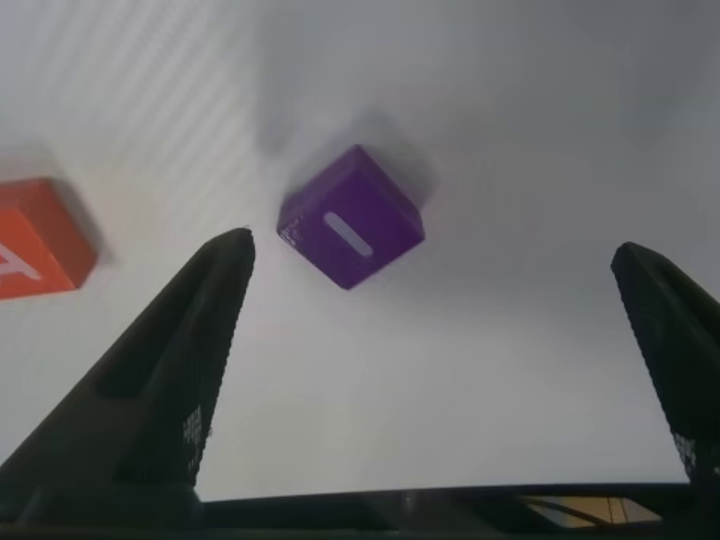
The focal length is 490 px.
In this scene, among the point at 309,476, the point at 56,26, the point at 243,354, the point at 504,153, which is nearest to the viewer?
the point at 56,26

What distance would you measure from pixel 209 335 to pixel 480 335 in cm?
11.3

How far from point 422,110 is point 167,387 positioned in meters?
0.090

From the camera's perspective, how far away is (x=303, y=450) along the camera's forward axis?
22.4cm

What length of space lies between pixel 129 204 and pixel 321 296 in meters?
0.063

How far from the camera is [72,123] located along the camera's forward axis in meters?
0.128

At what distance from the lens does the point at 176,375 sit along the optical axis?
0.082 meters

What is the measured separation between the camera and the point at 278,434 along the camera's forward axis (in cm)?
21.5

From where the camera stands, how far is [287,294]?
0.165 m

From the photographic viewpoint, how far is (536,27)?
11.4 centimetres

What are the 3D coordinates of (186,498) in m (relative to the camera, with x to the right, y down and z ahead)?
(-0.024, 0.032, 0.069)

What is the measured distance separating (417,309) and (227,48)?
100 mm

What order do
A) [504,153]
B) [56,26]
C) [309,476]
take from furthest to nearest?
1. [309,476]
2. [504,153]
3. [56,26]

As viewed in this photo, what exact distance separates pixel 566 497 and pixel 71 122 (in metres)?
0.294

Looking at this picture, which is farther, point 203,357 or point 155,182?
point 155,182

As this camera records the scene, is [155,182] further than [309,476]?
No

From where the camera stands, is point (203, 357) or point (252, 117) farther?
point (252, 117)

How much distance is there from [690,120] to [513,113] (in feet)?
0.167

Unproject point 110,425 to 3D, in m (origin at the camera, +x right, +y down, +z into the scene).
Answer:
(-0.036, 0.022, 0.072)

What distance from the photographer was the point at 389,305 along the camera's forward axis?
0.557 feet

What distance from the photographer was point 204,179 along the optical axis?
0.454 ft

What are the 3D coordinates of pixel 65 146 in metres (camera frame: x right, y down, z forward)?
(-0.077, -0.032, 0.132)

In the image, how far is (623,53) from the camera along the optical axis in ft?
0.386
